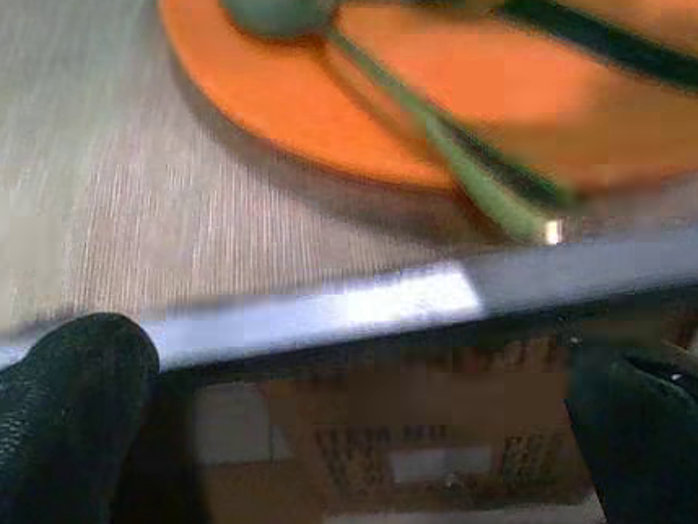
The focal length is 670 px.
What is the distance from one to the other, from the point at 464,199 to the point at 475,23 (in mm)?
74

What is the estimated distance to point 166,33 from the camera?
0.787ft

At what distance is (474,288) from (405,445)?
0.52m

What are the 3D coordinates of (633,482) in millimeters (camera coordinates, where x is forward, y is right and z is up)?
(83, 35, -27)

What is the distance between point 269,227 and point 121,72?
10.5 cm

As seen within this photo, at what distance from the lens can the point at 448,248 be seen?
0.19 m

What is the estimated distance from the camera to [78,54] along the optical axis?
0.27 m

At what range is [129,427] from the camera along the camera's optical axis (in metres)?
0.09

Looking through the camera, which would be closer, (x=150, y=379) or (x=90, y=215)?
(x=150, y=379)

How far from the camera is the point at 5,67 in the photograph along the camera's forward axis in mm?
269

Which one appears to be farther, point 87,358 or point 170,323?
point 170,323

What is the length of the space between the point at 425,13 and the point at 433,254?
0.10 m

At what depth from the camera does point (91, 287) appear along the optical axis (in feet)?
0.65

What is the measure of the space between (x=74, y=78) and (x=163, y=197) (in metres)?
0.08

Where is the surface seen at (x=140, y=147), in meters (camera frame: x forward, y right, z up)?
(0.229, -0.073, 0.040)

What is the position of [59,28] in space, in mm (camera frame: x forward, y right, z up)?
(281, -125, 100)

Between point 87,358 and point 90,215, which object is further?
point 90,215

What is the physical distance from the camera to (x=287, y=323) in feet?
0.60

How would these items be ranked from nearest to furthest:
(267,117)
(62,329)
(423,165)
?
(62,329) < (423,165) < (267,117)

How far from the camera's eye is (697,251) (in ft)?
0.58

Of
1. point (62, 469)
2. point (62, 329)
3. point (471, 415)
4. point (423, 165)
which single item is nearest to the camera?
point (62, 469)

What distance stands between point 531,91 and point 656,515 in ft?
0.51

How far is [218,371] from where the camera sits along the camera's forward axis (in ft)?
0.60
